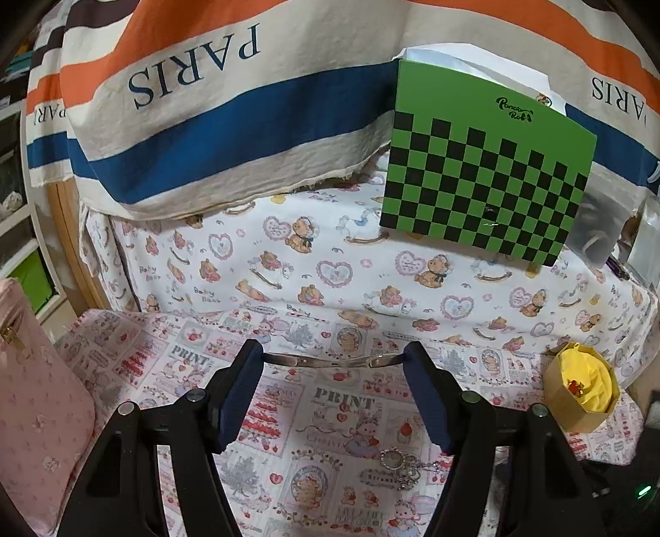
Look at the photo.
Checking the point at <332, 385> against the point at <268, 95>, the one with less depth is the point at <268, 95>.
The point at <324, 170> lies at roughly 9.5 in from the camera.
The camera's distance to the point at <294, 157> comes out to 8.7 in.
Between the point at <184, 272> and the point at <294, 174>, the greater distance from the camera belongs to the point at <184, 272>.
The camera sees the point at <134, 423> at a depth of 2.0 in.
